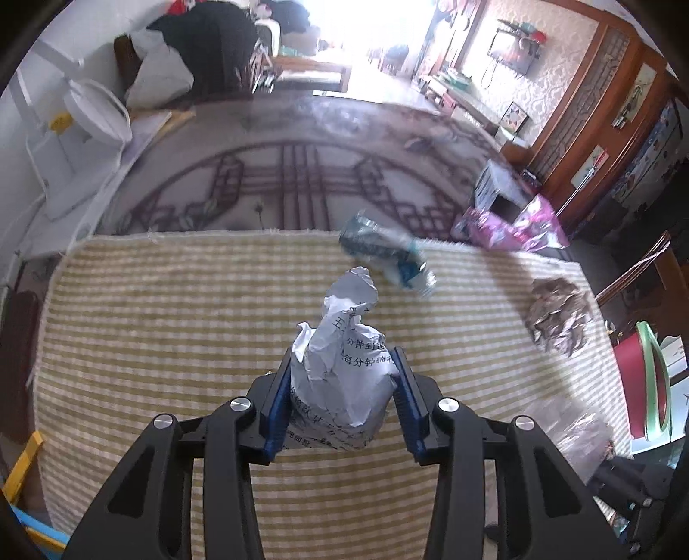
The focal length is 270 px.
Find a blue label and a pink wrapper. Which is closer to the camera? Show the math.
Blue label: pixel (383, 254), depth ≈ 19.8 cm
Pink wrapper: pixel (513, 226), depth ≈ 24.4 cm
Compare the depths: 19.8 < 24.4
Closer: blue label
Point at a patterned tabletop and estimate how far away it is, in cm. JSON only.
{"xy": [302, 172], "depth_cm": 28.3}
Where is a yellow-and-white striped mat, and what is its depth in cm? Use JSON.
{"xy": [172, 323], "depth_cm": 16.9}
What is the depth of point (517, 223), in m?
0.26
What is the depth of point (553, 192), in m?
1.69
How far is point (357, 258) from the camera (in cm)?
23.0
